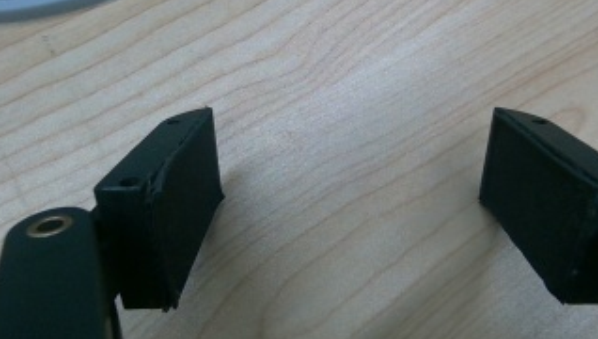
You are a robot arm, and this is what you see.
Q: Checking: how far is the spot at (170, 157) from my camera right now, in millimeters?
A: 73 mm
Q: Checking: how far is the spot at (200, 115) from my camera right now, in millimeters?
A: 88 mm
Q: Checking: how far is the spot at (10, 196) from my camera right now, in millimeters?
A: 107 mm
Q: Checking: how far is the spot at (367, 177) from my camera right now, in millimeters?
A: 104 mm
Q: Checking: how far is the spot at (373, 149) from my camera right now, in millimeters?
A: 107 mm
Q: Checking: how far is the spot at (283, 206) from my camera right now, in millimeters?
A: 102 mm
